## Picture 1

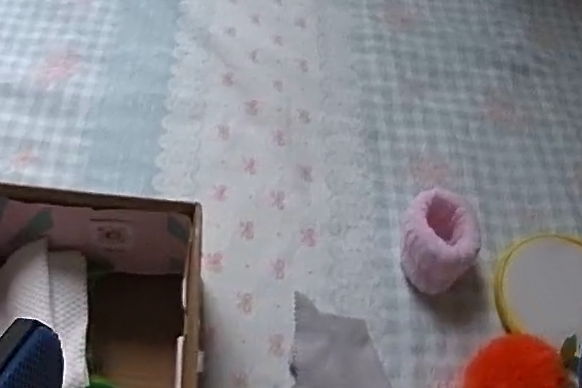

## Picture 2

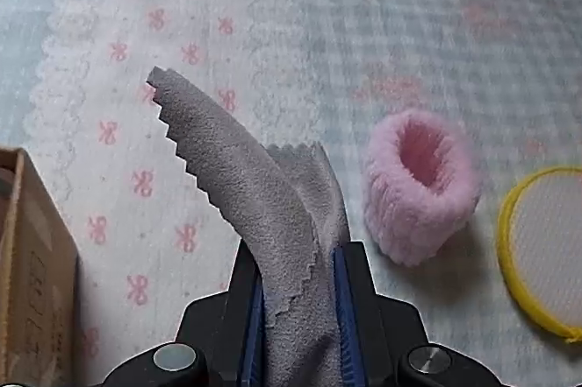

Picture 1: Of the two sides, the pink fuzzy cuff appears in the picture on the right.
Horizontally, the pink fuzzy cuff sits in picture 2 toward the right.
